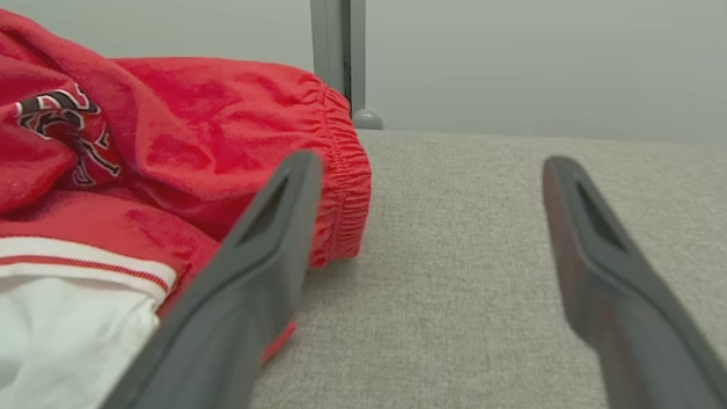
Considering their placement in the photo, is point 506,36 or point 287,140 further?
point 506,36

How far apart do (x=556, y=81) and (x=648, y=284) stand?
0.637 metres

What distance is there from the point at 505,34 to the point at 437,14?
0.084 meters

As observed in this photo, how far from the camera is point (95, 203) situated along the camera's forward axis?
22.6 cm

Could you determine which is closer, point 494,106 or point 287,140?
point 287,140

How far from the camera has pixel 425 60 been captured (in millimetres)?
668

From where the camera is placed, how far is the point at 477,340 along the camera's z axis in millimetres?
243

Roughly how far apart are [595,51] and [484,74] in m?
0.136

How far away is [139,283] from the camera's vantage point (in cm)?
19.2

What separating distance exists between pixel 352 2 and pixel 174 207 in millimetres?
481

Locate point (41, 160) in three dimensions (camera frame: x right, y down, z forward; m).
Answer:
(-0.117, -0.017, 0.219)

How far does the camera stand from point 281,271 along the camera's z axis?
0.086m

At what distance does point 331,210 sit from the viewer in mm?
239

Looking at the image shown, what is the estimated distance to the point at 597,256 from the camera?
0.265 feet

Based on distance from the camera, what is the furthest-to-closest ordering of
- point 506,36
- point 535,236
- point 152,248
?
point 506,36 → point 535,236 → point 152,248

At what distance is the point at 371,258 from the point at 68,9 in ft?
1.959

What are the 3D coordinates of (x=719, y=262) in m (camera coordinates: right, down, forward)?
(0.188, 0.032, 0.282)

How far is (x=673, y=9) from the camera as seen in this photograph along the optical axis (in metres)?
0.591

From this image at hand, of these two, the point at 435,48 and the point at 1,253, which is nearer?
the point at 1,253

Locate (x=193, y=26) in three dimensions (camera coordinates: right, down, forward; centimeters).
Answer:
(-20.1, -21.4, 68.3)

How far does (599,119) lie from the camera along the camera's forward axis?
26.64 inches

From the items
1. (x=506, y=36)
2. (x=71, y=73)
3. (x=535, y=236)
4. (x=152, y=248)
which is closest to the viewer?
(x=152, y=248)
